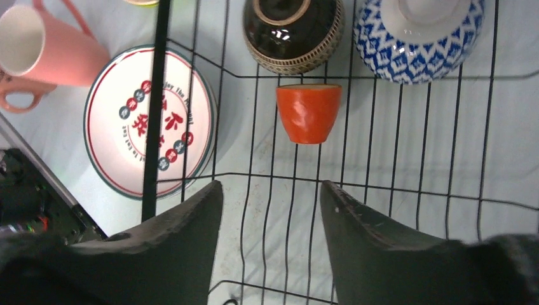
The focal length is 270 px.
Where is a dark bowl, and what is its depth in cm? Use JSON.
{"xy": [292, 28], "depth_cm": 25.2}
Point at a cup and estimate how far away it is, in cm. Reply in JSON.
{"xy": [307, 101], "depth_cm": 24.2}
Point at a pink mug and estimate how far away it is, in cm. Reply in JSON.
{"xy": [14, 85], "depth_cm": 37.8}
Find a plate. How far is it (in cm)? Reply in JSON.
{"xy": [118, 95], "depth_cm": 37.7}
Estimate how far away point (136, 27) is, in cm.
39.3
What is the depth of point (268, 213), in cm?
33.8
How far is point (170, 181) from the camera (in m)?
0.348
